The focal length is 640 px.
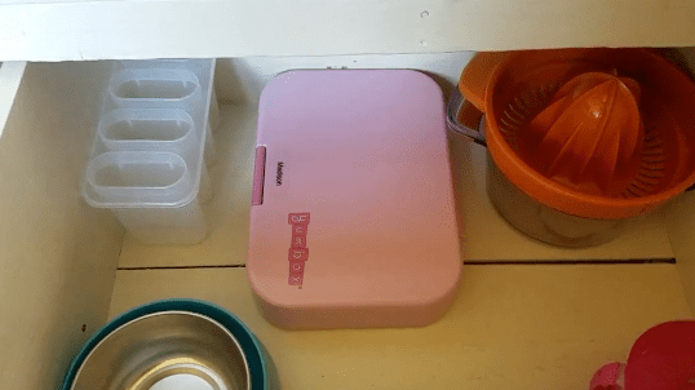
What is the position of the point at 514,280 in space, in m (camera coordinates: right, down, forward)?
(0.16, 0.08, 0.59)

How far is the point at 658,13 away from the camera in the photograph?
0.39m

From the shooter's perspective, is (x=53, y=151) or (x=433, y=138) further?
(x=433, y=138)

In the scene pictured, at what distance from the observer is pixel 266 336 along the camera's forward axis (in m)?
0.57

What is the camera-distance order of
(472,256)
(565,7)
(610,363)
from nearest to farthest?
(565,7) < (610,363) < (472,256)

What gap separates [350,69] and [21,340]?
1.30ft

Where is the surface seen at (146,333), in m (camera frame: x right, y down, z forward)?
(-0.16, 0.11, 0.53)

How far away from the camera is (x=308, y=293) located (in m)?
0.53

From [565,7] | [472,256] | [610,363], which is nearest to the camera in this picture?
[565,7]

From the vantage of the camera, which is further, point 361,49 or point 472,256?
point 472,256

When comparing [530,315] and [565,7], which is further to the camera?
[530,315]

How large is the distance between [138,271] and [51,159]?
153 mm

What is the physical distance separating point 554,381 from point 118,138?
45 centimetres

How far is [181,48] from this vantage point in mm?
415

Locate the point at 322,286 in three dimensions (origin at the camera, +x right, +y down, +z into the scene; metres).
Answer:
(-0.02, 0.08, 0.54)

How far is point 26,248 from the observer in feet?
1.50

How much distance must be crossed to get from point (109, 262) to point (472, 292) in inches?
13.1

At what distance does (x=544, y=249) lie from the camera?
61 centimetres

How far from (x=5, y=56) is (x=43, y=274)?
156mm

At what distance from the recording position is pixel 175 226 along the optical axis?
1.98ft

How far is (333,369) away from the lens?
1.82ft

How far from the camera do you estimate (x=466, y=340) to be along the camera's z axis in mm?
564

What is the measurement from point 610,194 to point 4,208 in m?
0.48
